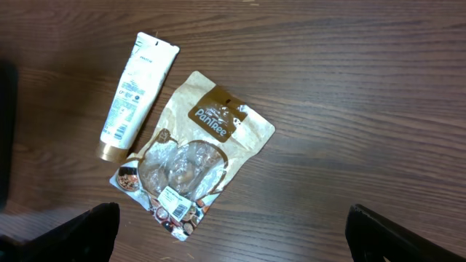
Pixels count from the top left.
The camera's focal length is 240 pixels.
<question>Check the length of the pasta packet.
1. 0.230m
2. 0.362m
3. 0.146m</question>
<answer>1</answer>
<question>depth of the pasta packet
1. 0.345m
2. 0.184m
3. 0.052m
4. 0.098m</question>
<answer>1</answer>
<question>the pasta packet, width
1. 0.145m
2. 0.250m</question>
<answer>1</answer>
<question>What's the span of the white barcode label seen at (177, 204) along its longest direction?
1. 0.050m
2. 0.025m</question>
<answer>1</answer>
